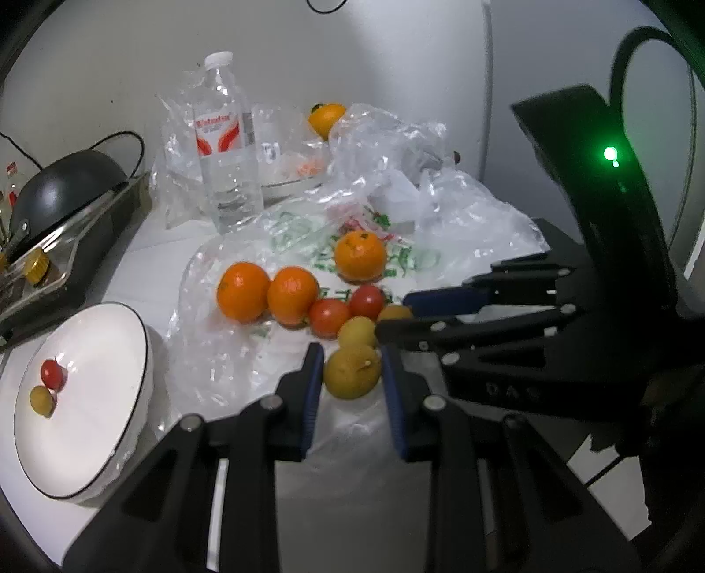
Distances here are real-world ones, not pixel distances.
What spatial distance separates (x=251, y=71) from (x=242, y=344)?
0.60 m

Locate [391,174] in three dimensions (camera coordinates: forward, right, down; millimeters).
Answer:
(252, 41, -110)

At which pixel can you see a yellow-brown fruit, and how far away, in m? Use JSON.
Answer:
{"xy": [351, 373], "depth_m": 0.106}

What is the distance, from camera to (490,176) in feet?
1.90

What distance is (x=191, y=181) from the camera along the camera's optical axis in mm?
311

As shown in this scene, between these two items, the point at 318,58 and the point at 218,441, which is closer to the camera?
the point at 218,441

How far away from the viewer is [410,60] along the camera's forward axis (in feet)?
1.72

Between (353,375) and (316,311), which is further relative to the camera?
(316,311)

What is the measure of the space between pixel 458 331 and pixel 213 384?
0.445ft

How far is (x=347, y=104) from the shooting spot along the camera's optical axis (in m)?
0.56

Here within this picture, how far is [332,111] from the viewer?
0.47 meters

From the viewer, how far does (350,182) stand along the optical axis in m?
0.25

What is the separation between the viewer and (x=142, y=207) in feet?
1.51

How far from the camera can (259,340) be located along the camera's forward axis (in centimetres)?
17.9

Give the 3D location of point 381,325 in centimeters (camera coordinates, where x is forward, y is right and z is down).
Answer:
(15.7, 1.8, 2.4)

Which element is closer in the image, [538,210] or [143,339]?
[143,339]

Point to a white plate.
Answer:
(88, 445)

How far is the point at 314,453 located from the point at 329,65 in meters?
0.71

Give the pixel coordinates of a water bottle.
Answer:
(227, 146)

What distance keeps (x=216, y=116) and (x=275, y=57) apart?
409 mm
